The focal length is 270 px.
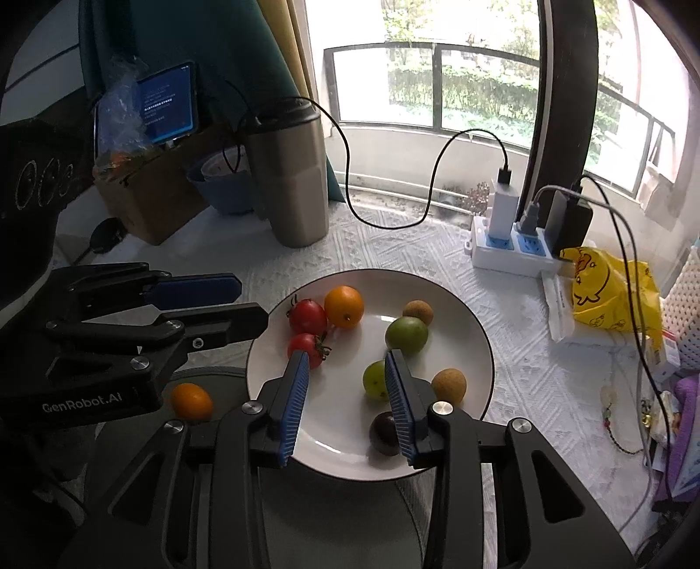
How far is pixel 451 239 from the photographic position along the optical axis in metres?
0.312

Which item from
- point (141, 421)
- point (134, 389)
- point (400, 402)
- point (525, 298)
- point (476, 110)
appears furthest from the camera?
point (476, 110)

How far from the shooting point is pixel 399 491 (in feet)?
0.438

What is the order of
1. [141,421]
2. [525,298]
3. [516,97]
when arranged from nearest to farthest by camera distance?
[141,421] → [525,298] → [516,97]

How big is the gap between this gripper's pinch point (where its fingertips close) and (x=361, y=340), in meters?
0.089

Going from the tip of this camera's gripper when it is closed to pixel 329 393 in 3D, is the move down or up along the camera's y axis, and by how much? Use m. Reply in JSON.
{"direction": "down", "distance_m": 0.041}

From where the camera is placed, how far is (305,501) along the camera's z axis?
5.21 inches

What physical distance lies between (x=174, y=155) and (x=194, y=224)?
0.124m

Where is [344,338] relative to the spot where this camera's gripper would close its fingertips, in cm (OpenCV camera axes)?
(-0.2, 0.6, 9.0)

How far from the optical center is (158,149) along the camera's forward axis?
30.8 cm

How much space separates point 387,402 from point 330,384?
44mm

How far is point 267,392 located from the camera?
0.295 feet

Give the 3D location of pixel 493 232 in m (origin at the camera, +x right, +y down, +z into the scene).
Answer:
(0.163, -0.060, 0.262)

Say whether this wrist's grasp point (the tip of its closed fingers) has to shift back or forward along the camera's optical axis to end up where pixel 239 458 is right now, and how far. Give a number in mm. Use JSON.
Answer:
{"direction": "back", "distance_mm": 75}

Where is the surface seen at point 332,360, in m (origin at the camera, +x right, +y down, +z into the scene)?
(-0.011, 0.058, 0.206)

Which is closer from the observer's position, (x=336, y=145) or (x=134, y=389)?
(x=134, y=389)

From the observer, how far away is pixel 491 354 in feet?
0.545

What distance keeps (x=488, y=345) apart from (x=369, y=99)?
1898mm

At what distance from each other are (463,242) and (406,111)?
64.55 inches

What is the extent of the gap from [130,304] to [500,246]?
1.064ft

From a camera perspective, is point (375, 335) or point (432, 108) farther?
point (432, 108)

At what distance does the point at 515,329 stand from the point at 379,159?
1771mm

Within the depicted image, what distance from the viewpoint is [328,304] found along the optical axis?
215mm

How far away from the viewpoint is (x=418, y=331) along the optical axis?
18.5 cm

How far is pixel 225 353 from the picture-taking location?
224 mm

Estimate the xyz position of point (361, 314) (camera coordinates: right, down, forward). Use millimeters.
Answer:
(12, 22, 214)
